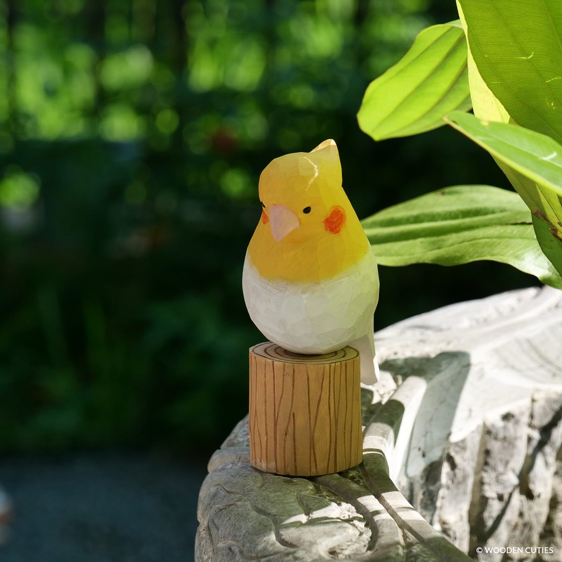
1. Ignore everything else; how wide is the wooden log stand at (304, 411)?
3.5 centimetres
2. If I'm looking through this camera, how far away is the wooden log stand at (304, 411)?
30.6 centimetres
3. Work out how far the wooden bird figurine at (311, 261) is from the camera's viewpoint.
30.1 centimetres
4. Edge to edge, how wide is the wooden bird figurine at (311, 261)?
4.0 centimetres
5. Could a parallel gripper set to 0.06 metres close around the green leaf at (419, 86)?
Yes
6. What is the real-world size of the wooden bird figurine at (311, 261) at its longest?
7.4 centimetres
